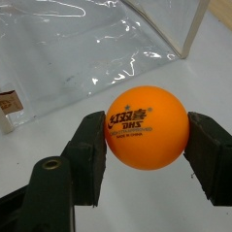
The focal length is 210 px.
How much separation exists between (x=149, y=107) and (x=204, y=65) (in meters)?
0.255

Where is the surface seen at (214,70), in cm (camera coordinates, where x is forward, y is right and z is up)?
(28.5, 13.8, 6.4)

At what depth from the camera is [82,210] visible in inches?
7.74

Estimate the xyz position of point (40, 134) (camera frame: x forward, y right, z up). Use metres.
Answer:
(0.233, -0.081, -0.020)

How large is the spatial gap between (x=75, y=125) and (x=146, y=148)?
17.8 centimetres

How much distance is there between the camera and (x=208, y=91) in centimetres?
26.7

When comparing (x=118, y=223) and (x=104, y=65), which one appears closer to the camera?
(x=118, y=223)

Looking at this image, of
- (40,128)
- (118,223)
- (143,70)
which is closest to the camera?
(118,223)

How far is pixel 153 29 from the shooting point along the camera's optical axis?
32.0 centimetres

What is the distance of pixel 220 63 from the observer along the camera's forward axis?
292 millimetres

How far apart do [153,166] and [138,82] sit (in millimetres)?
205

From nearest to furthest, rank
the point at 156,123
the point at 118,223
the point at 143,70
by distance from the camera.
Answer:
the point at 156,123
the point at 118,223
the point at 143,70

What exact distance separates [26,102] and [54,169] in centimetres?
20.6

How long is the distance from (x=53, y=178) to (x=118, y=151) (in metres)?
0.025

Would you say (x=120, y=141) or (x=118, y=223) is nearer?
(x=120, y=141)

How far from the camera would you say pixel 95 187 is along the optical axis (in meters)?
0.074

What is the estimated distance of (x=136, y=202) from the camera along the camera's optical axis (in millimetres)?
201

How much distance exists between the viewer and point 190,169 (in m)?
0.217

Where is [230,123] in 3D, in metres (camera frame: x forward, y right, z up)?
(0.245, 0.138, -0.009)

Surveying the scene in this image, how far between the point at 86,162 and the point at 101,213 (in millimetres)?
147

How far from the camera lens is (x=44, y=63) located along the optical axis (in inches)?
11.03

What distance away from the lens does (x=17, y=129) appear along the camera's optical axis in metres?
0.235

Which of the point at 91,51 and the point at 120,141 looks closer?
the point at 120,141
